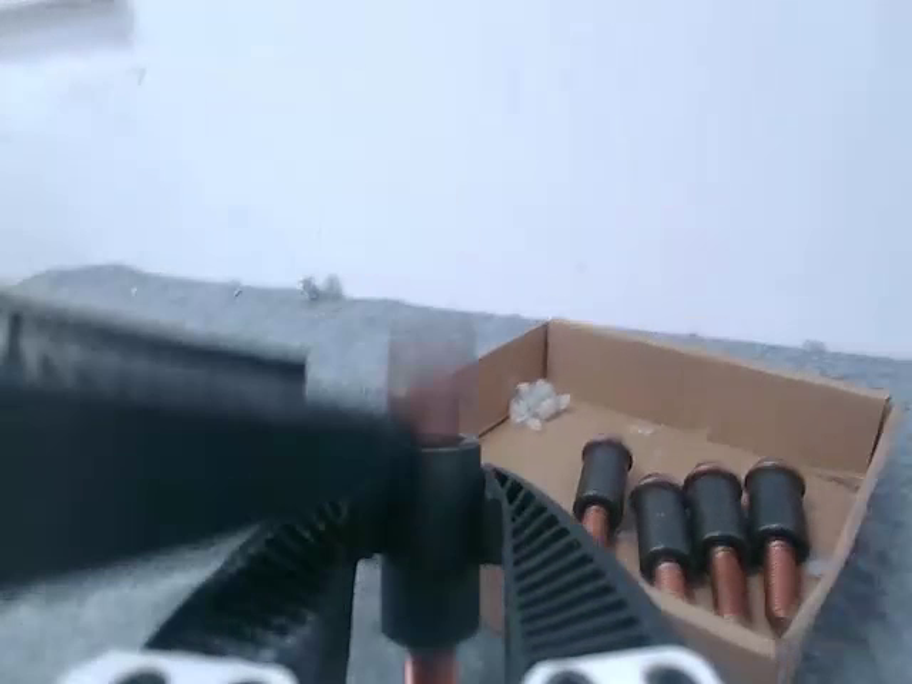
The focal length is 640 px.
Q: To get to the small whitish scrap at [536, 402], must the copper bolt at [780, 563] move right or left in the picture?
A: left
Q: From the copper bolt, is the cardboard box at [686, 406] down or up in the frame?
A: up
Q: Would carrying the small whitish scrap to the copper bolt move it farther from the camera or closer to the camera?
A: closer
